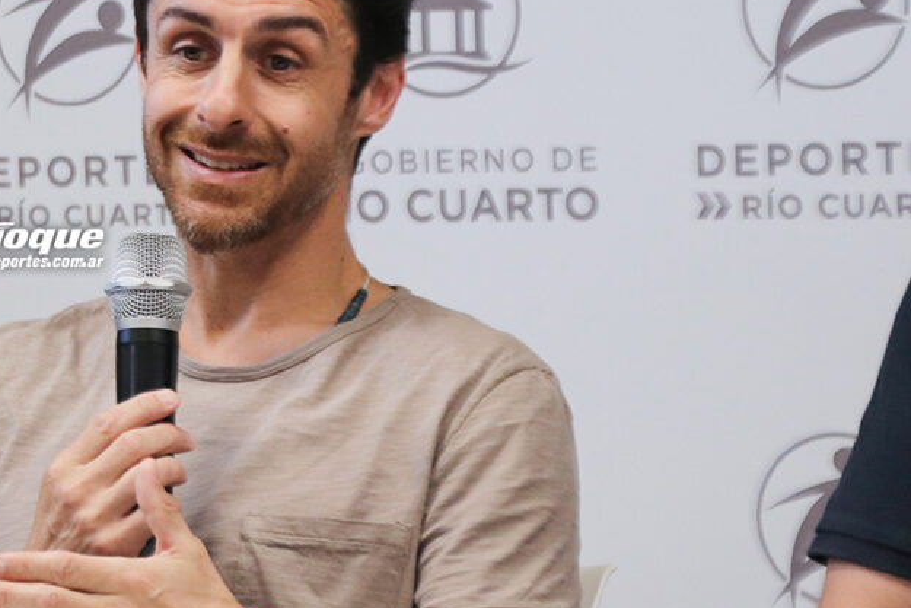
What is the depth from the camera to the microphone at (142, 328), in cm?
522.6
